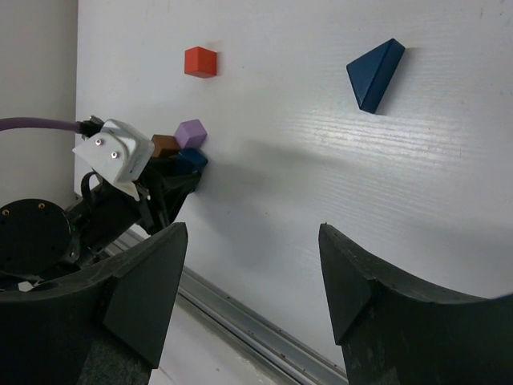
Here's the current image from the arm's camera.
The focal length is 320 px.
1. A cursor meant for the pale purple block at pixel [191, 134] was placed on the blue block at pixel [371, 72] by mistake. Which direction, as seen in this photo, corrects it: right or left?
left
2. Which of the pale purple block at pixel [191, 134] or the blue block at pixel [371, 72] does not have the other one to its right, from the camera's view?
the blue block
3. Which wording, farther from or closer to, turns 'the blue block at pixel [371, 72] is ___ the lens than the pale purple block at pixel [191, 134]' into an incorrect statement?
farther from
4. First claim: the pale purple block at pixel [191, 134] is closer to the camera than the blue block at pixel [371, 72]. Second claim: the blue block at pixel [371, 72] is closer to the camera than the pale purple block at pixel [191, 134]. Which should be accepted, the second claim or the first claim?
the second claim
